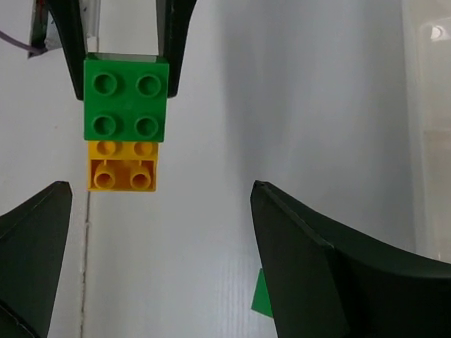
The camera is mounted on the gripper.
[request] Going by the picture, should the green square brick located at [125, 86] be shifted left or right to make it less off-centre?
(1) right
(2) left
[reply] (1)
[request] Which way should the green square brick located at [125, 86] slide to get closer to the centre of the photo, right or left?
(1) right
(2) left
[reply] (1)
